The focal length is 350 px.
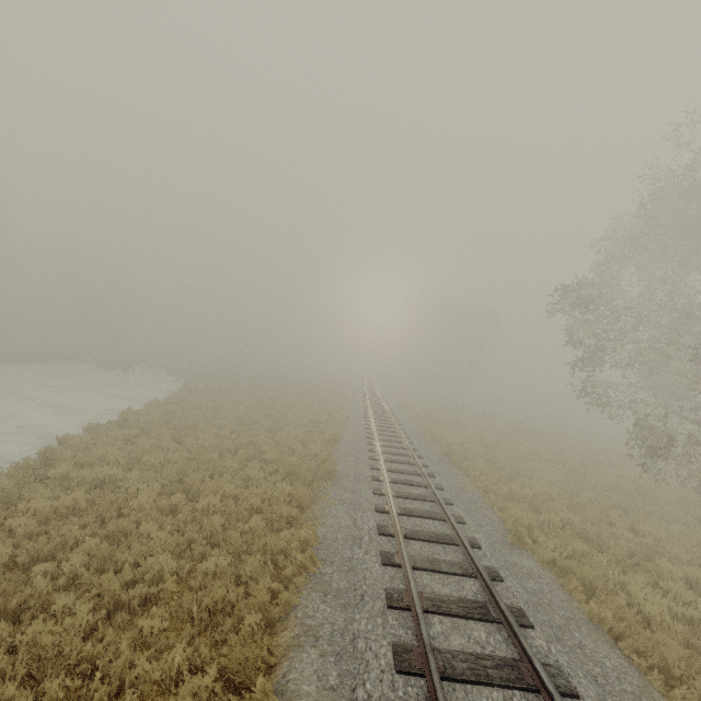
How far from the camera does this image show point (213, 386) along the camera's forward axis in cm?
3269

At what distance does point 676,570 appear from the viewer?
879 cm

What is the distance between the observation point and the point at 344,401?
32.7m

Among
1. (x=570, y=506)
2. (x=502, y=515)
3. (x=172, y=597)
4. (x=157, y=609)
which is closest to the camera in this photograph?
(x=157, y=609)

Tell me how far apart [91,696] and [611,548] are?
1223 centimetres

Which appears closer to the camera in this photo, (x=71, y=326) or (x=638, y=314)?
(x=638, y=314)

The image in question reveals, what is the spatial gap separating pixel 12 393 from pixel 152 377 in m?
15.3

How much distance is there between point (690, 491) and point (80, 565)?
77.3 feet

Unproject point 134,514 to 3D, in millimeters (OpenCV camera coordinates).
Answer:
(-5333, 4037, 8641)

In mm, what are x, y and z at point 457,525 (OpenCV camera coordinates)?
(2737, 4478, 8984)

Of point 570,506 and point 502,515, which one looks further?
point 570,506

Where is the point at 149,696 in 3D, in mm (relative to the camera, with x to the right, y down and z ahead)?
(-2663, 4579, 4645)

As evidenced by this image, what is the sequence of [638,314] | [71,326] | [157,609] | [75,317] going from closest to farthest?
[157,609], [638,314], [71,326], [75,317]

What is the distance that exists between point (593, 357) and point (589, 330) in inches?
68.3

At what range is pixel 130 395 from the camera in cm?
2644

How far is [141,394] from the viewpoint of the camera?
27.3 meters

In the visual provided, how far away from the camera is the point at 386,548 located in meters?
7.89

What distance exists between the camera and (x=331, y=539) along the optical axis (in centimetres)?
826

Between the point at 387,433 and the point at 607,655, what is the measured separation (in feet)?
48.1

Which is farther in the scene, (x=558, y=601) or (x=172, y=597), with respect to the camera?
(x=558, y=601)

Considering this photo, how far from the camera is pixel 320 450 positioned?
1582 cm
